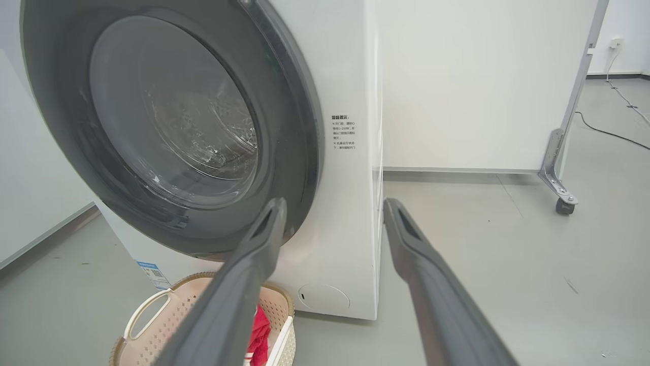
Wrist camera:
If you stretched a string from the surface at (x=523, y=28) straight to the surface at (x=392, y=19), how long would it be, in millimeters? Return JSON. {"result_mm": 327}
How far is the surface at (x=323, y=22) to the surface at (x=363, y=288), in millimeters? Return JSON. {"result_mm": 397}
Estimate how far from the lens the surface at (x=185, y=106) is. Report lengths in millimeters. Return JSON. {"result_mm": 377}
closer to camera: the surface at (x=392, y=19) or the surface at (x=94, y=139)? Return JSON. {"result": "surface at (x=94, y=139)"}
